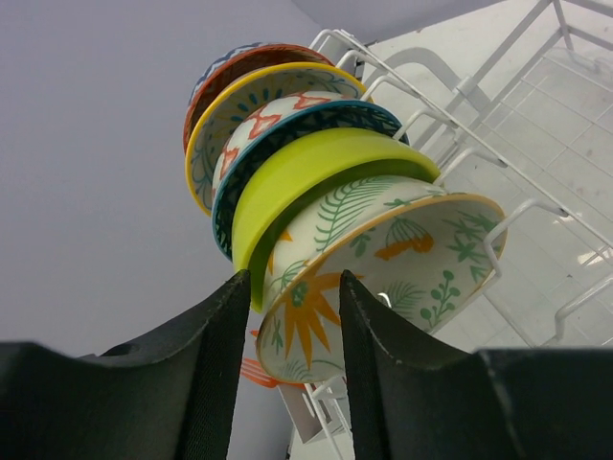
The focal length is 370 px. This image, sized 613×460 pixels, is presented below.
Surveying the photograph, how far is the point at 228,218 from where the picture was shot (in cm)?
18.3

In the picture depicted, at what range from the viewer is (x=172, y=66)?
0.441 m

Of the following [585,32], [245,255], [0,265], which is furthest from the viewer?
[585,32]

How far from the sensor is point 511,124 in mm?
413

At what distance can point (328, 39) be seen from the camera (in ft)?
0.853

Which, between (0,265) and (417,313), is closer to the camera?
(417,313)

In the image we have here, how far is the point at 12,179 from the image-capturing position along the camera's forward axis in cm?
34.2

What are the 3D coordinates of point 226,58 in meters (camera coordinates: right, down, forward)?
(-0.049, -0.099, 0.211)

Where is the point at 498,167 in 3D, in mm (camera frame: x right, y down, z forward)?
(207, -73, 414)

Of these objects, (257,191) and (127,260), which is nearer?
(257,191)

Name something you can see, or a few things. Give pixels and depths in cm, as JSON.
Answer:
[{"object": "racked leaf-patterned bowl", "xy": [402, 260], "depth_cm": 20.3}]

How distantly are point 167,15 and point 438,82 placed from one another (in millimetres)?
345

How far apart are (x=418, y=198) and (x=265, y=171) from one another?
0.218ft

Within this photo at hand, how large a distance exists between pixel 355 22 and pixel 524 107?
0.301m

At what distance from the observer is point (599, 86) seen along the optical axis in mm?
364

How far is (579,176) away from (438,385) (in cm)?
40.6

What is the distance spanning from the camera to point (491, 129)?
42.3cm

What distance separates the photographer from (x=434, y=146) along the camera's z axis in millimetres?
439
